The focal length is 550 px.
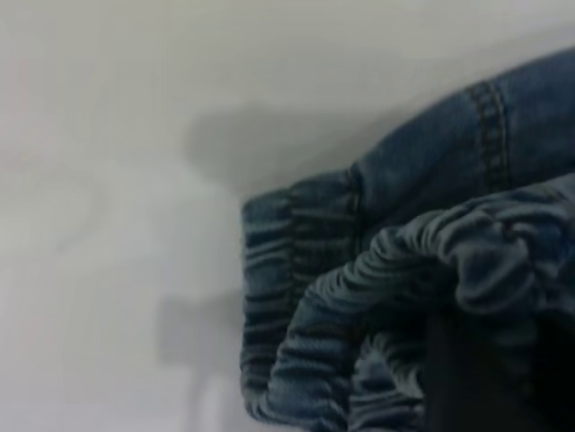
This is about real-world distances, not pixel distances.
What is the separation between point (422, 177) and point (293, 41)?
7.7cm

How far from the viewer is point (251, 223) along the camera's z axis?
0.198 m

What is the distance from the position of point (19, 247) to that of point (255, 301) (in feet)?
0.315

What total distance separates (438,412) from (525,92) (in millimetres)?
149

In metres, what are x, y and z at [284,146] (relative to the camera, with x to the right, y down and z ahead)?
(-0.004, -0.031, 0.218)

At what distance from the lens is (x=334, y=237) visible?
194 mm

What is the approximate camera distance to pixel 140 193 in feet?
0.710

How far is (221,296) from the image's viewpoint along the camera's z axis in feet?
0.709

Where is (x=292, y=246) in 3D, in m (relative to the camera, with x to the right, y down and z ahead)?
(0.000, 0.008, 0.195)

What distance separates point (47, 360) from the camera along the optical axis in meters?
0.214

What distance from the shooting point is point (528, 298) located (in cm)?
12.0

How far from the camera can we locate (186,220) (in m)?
0.217

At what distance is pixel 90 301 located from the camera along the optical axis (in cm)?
21.5

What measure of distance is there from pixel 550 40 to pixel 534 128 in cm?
5.1
